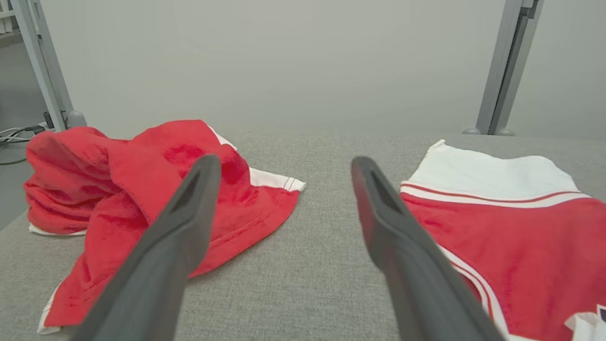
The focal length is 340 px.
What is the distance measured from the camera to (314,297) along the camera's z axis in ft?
0.77

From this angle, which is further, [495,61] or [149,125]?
[149,125]

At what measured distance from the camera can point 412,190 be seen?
0.31m

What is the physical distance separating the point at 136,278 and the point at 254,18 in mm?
695

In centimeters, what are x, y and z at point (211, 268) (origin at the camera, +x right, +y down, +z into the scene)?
(-6.4, 6.9, 24.3)

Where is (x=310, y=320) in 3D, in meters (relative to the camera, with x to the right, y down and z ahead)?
(0.005, 0.094, 0.223)

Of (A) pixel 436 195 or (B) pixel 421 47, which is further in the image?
(B) pixel 421 47

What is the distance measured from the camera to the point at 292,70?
72.2cm

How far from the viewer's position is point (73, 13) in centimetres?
71.9

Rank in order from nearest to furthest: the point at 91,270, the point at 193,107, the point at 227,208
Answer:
the point at 91,270 < the point at 227,208 < the point at 193,107

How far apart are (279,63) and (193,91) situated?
221 mm

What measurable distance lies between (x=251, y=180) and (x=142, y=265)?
0.893 feet

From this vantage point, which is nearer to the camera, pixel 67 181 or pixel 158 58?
pixel 67 181

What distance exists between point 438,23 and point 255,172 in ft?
1.66

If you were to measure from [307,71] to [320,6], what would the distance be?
0.13 meters

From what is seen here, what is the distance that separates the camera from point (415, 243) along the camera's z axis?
73 mm

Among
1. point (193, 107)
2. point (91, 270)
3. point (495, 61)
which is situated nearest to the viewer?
point (91, 270)

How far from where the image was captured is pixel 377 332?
0.706 ft

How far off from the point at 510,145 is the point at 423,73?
1.068 ft

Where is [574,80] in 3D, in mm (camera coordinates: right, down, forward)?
(534, -177, 655)

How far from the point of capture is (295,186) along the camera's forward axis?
0.33 metres

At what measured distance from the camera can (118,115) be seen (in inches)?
33.63

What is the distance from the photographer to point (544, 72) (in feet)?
2.15
